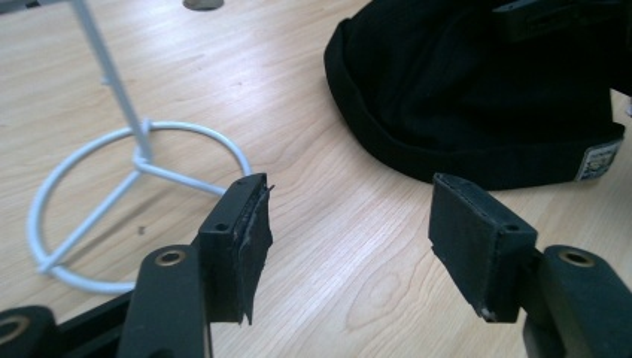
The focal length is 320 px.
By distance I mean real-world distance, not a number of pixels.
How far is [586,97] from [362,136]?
6.23 inches

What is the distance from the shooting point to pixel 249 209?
0.276 ft

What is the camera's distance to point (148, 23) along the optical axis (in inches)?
13.86

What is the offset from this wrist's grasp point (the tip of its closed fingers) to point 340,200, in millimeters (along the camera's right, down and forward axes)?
(7, 9, 113)

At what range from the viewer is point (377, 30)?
23.1 cm

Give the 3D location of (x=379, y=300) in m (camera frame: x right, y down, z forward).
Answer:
(0.037, 0.070, 0.184)

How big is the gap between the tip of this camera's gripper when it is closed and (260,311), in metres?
0.10

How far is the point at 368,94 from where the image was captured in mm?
242

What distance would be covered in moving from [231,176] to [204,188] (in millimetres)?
31

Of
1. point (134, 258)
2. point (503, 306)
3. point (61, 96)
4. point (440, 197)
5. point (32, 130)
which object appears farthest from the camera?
point (61, 96)

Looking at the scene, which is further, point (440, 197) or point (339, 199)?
point (339, 199)

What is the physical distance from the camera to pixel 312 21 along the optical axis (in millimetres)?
383

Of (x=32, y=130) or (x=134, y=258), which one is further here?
(x=32, y=130)

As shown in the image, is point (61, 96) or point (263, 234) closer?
point (263, 234)

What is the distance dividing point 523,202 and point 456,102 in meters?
0.09

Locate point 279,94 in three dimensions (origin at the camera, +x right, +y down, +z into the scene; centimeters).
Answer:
(-3.2, -7.6, 29.2)

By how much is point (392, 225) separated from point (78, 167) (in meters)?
0.22

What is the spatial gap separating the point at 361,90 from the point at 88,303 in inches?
8.58

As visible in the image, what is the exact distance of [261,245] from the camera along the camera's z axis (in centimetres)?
9.2

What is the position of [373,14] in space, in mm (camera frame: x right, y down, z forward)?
(43, -121, 236)

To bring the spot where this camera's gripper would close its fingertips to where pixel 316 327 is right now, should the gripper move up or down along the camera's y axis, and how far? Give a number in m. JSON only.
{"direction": "down", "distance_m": 0.073}

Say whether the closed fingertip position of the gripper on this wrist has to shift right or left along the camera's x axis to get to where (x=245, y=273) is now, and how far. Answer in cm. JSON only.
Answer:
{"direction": "left", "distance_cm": 2.7}

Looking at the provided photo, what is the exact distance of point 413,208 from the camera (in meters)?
0.23

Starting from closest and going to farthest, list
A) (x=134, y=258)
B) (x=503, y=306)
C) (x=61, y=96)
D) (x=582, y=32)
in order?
(x=503, y=306) < (x=134, y=258) < (x=582, y=32) < (x=61, y=96)

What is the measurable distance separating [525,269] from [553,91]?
21.4cm

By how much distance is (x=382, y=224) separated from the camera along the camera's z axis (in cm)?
21.6

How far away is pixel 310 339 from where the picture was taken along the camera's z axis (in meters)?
0.17
